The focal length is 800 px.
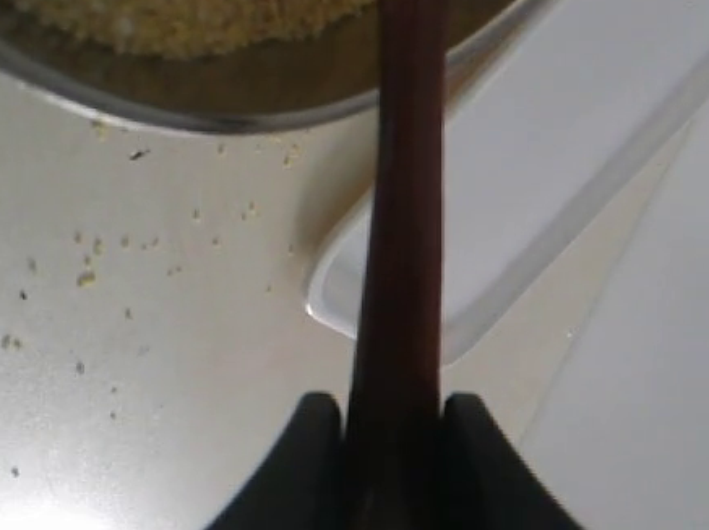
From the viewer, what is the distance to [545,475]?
760mm

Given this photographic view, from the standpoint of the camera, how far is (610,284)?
22.50 inches

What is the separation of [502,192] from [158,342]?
16.3 cm

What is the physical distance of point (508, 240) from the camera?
0.38 meters

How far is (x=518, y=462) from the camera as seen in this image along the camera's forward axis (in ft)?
0.31

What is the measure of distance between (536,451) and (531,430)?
27 millimetres

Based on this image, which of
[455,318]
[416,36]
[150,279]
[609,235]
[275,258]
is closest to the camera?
[416,36]

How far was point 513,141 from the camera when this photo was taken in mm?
312

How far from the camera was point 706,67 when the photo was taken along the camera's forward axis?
1.306 ft

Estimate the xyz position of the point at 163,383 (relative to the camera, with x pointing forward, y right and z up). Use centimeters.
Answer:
(26.2, -6.1, -3.8)

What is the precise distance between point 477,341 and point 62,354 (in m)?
0.25

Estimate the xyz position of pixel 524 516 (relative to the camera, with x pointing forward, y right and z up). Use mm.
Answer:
(84, 18, -26)

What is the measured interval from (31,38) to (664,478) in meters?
0.63

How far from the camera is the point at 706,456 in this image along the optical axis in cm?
57.1

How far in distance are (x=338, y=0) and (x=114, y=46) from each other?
40 mm

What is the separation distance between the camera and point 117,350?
235 mm

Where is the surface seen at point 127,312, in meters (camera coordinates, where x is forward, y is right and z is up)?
(0.225, -0.062, -0.013)

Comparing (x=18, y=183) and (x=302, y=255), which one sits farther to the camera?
(x=302, y=255)

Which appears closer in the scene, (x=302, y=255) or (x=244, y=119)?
(x=244, y=119)

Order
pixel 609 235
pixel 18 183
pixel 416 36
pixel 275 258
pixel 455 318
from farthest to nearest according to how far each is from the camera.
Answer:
pixel 609 235 > pixel 455 318 > pixel 275 258 > pixel 18 183 > pixel 416 36

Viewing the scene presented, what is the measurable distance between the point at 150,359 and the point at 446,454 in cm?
16.5

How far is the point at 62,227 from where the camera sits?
188mm

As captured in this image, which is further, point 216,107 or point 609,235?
point 609,235
